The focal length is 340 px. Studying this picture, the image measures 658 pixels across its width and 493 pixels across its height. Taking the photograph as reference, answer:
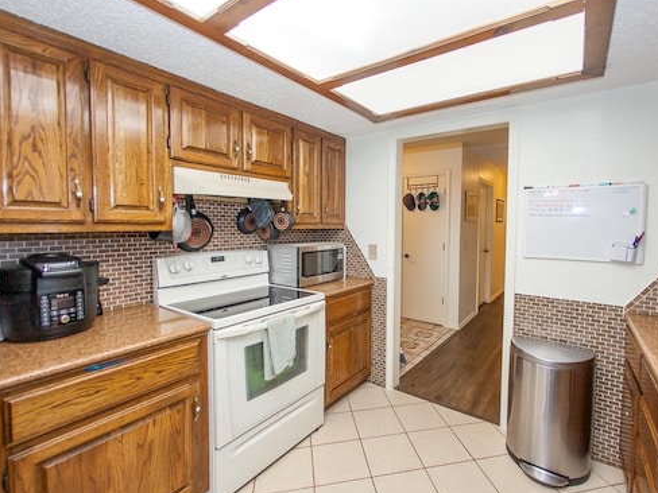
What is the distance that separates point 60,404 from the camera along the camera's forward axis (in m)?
1.22

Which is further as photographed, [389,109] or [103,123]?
[389,109]

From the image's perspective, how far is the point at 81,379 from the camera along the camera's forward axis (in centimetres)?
125

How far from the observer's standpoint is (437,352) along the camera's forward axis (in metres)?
3.46

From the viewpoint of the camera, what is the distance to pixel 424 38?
1.35 meters

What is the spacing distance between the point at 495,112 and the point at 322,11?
4.65 ft

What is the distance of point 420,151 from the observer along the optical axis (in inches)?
175

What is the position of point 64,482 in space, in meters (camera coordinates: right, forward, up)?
(-0.90, 1.24, -0.82)

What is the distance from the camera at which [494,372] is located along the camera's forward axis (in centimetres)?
291

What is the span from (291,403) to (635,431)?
5.63 ft

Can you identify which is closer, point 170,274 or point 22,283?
point 22,283

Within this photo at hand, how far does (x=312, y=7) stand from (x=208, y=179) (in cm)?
101

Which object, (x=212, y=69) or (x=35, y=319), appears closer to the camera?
(x=35, y=319)

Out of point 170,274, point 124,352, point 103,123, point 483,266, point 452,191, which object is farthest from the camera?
point 483,266

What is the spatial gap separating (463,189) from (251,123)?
294 cm

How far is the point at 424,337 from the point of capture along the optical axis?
12.8ft

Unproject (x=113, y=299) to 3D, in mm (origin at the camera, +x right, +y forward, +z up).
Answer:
(-1120, 1918, -288)

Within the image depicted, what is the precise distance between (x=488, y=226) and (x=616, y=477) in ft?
13.6

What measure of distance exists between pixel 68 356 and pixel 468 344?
3508 millimetres

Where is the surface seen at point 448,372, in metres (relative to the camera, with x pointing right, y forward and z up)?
(1.12, 2.98, -1.17)

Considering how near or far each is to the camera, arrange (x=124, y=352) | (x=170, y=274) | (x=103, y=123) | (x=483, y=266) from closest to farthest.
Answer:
(x=124, y=352), (x=103, y=123), (x=170, y=274), (x=483, y=266)

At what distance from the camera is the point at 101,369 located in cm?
130

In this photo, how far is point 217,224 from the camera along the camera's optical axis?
233 cm
